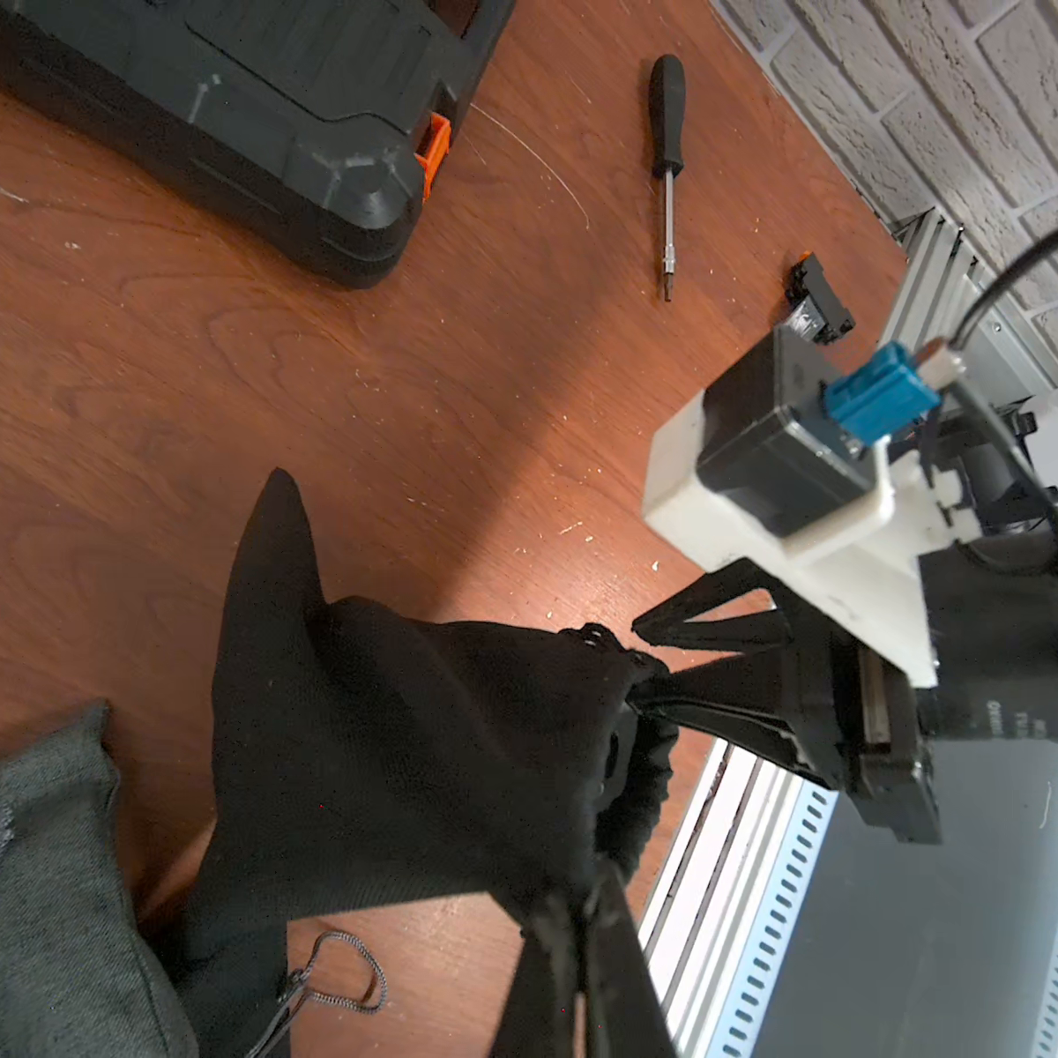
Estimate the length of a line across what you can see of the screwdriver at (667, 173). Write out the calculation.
Actual span ~ 17.4 cm
Edges: (667, 55), (667, 300)
Span in the image = 300 - 55 = 245 px
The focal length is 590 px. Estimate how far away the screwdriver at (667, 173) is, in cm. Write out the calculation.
Depth = focal length * actual span / span in the image = 590 * 17.4 / 245 = 41.9 cm
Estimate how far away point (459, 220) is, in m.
0.387
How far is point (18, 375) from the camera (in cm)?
28.4
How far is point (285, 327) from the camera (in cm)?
33.6
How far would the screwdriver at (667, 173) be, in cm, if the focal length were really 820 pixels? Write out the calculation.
Depth = focal length * actual span / span in the image = 820 * 17.4 / 245 = 58.2 cm
